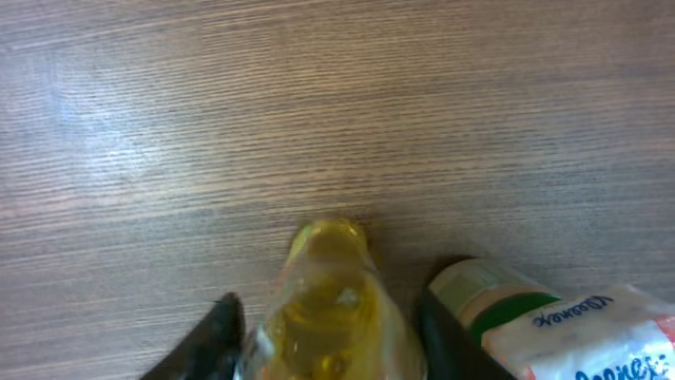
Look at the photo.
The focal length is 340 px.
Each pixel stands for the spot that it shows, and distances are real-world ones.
How long would a straight line from point 195,226 to point 159,214 be?
Answer: about 2.2 cm
Which has more distance from the camera: point 500,345 or point 159,214?
Answer: point 159,214
What's the distance from my viewpoint to point 17,141?
Answer: about 19.7 cm
